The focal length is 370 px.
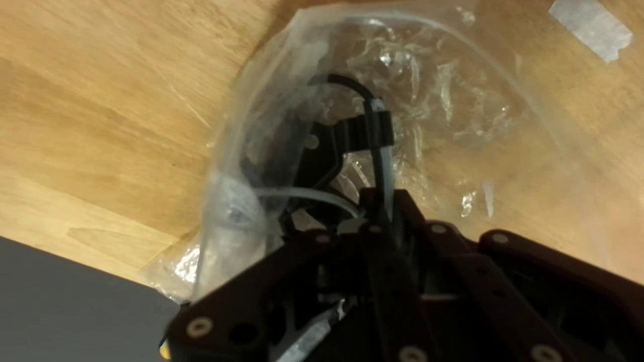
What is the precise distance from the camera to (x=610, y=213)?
0.729 ft

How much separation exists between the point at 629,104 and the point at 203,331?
209mm

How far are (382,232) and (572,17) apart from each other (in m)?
0.122

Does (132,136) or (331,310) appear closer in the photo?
(331,310)

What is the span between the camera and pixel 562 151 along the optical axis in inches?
7.69

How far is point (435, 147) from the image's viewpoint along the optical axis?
19.8 cm

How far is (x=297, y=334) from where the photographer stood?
108 mm

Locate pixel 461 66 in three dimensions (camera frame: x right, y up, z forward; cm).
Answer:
(6.3, 5.3, 16.9)

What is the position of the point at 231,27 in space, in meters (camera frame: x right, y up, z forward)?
(-0.040, 0.068, 0.162)

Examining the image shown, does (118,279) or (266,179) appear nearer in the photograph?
(266,179)

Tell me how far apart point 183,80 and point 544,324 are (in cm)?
17.2

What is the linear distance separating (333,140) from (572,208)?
0.511ft

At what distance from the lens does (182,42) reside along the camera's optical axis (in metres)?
0.167

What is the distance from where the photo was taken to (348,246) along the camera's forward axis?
125 mm

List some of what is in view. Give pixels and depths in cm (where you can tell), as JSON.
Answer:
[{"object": "pale grey cable", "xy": [388, 173]}, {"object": "white tape scrap", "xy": [590, 27], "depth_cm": 15.5}]

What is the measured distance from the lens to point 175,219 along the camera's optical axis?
24.2 centimetres

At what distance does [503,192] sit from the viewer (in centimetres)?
21.5

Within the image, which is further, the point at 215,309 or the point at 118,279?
the point at 118,279
